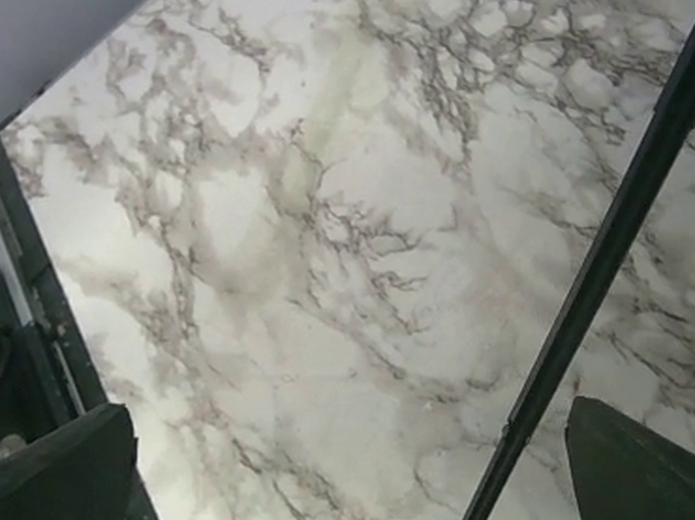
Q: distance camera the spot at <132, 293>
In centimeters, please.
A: 53.6 cm.
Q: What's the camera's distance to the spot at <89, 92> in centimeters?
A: 66.8 cm.
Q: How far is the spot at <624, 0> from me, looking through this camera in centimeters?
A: 46.4 cm.
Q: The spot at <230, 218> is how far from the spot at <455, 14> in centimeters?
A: 21.1 cm.
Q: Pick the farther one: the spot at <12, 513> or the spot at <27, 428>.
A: The spot at <27, 428>.
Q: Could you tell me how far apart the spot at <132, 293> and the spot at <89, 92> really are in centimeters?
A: 22.7 cm.
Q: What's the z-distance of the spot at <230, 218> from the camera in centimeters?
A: 52.6 cm.
